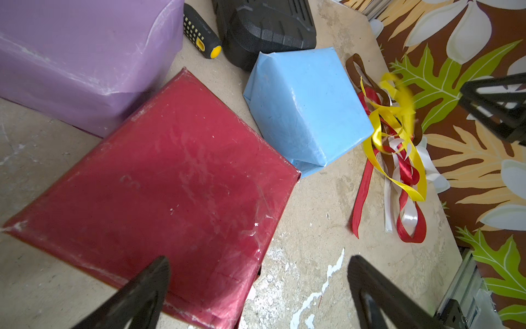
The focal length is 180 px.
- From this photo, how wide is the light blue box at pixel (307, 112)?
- around 5.6in
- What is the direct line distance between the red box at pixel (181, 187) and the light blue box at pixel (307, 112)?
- around 5.8in
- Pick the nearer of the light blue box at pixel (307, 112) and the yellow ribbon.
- the light blue box
